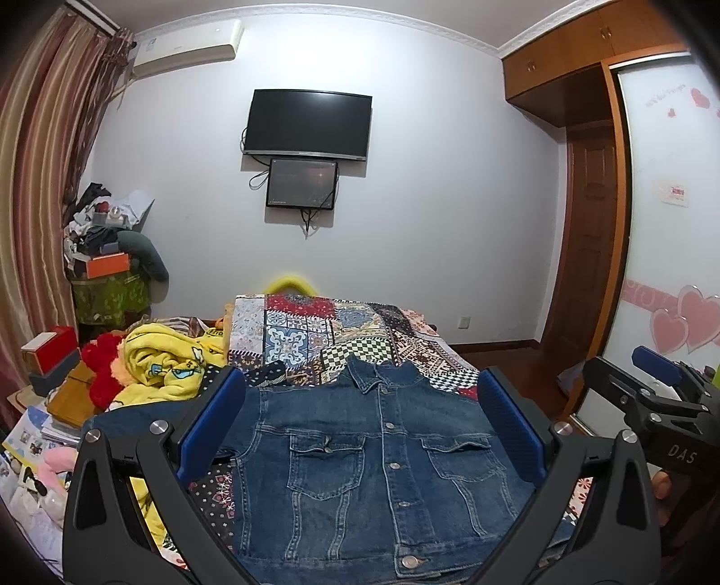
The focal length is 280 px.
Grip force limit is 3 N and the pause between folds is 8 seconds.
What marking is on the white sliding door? It has pink heart designs on it.
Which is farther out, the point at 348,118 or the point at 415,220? For the point at 348,118 versus the point at 415,220, the deeper object is the point at 415,220.
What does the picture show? A denim jacket lies spread out on a bed in a cluttered bedroom, with gripper jaws in front and screens on the far wall.
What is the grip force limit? The grip force limit is 3 N.
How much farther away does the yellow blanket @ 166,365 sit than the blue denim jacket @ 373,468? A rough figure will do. With the blue denim jacket @ 373,468 set to zero depth, the yellow blanket @ 166,365 sits at 0.14 m.
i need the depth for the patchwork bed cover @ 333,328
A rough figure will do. The patchwork bed cover @ 333,328 has a depth from the camera of 0.88 m.
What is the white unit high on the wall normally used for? Cooling
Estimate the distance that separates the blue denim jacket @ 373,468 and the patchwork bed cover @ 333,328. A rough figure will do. The 3D distance between the blue denim jacket @ 373,468 and the patchwork bed cover @ 333,328 comes to 0.56 m.
